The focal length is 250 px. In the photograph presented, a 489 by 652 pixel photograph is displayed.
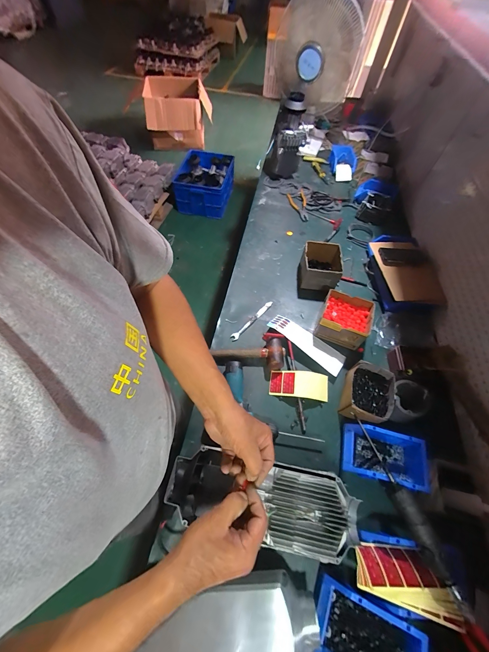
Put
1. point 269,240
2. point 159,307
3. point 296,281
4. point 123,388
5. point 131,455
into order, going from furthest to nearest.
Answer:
point 269,240 → point 296,281 → point 159,307 → point 131,455 → point 123,388

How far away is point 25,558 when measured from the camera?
6.33 inches

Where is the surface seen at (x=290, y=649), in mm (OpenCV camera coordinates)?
(78, 548, 426)

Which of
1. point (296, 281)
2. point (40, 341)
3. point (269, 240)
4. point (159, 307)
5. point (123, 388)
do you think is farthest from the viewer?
point (269, 240)

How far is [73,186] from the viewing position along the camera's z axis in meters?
0.186

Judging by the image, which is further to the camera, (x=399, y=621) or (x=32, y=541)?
(x=399, y=621)

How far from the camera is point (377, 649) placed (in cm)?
47.8

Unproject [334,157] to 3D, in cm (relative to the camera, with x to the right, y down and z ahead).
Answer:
(47.9, -89.4, 133.7)

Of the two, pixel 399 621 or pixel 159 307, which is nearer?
pixel 159 307

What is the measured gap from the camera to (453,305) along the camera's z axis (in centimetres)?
80.0

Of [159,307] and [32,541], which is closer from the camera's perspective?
[32,541]

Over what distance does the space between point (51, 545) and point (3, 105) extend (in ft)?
0.931

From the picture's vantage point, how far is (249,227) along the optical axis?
3.795ft

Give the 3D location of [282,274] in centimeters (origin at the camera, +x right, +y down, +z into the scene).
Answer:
(15.0, -20.4, 98.7)

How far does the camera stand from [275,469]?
1.627ft

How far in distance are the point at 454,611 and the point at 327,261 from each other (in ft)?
3.070

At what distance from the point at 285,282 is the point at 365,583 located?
82.5cm

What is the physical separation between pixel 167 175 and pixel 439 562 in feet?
8.559

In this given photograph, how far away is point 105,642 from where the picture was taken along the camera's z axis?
0.774 feet

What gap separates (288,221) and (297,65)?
77.0 centimetres

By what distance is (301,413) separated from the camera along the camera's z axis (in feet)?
2.324

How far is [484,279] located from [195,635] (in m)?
1.086

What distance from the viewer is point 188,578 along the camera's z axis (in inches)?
10.87
